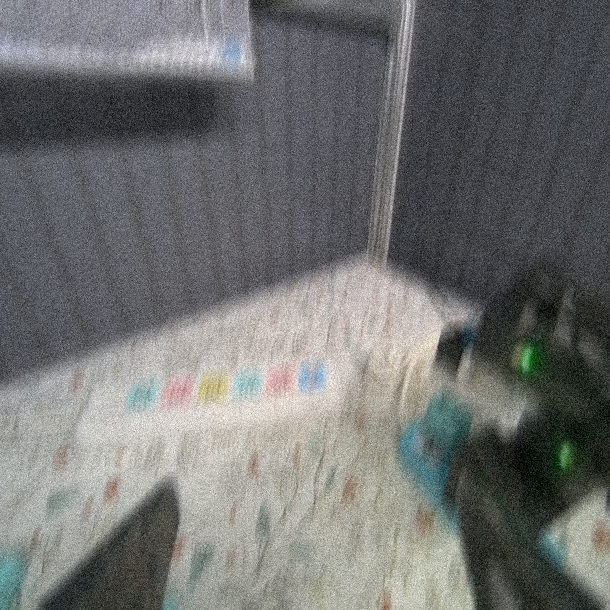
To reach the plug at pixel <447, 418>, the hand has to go right.
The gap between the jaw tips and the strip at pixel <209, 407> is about 33.7 centimetres.
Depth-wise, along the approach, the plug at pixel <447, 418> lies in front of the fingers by 18.7 centimetres.
